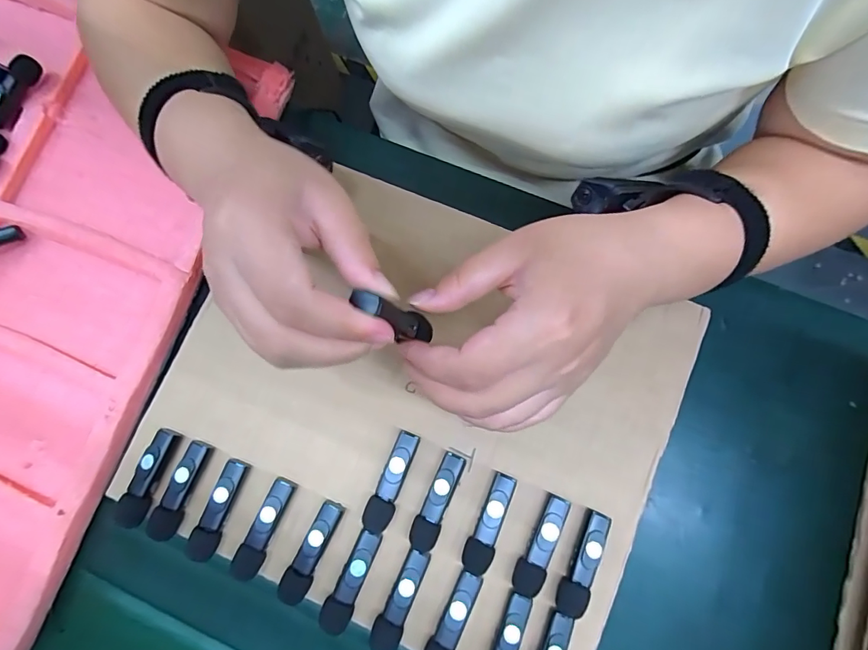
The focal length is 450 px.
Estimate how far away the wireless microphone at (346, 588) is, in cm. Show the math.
Edges: (369, 531), (328, 633)
Actual size across the view ≈ 7.3 cm
Size in pixels = sqrt((369 - 328)^2 + (633 - 531)^2) = 110 px
Distance = focal length * actual size / size in pixels = 450 * 7.3 / 110 = 29.9 cm
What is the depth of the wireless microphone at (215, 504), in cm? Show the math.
Edges: (243, 462), (193, 561)
Actual size across the view ≈ 7.5 cm
Size in pixels = sqrt((243 - 193)^2 + (561 - 462)^2) = 111 px
Distance = focal length * actual size / size in pixels = 450 * 7.5 / 111 = 30.4 cm
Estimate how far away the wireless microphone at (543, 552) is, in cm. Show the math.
Edges: (558, 497), (521, 596)
Actual size across the view ≈ 7.0 cm
Size in pixels = sqrt((558 - 521)^2 + (596 - 497)^2) = 106 px
Distance = focal length * actual size / size in pixels = 450 * 7.0 / 106 = 29.7 cm
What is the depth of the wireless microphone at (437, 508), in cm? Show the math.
Edges: (455, 454), (417, 550)
Actual size across the view ≈ 7.1 cm
Size in pixels = sqrt((455 - 417)^2 + (550 - 454)^2) = 103 px
Distance = focal length * actual size / size in pixels = 450 * 7.1 / 103 = 31.0 cm
